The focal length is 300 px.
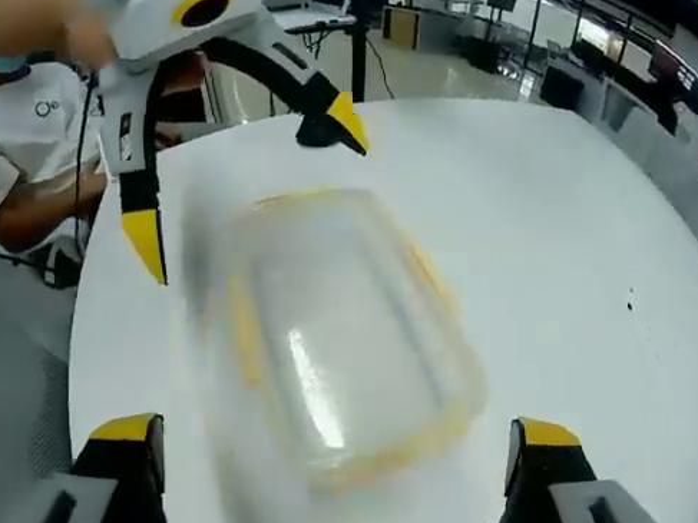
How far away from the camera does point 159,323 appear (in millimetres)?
223

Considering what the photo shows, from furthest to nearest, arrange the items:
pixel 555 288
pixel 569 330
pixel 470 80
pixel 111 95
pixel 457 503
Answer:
pixel 470 80 > pixel 555 288 > pixel 569 330 > pixel 457 503 > pixel 111 95

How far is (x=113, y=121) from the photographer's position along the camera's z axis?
4.50 inches

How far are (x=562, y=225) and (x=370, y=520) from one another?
0.38 meters

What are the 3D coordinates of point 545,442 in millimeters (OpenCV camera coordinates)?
(67, 59, 72)

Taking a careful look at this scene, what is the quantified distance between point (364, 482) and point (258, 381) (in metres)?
0.10

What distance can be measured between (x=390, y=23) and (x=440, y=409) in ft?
15.71

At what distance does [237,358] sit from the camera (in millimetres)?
209

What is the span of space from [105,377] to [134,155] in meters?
0.19

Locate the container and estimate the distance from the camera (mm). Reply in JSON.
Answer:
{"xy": [338, 338], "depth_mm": 223}

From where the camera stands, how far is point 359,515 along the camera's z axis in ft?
0.47

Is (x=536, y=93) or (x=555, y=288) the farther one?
(x=536, y=93)

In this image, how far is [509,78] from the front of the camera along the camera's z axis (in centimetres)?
322.4

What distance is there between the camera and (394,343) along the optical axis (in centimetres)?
22.3

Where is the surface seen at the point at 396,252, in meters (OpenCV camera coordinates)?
(0.044, -0.008, 0.277)

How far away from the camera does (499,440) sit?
17.3cm

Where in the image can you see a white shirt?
(16, 152)

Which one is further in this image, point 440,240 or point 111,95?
point 440,240

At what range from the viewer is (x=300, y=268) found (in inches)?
10.35
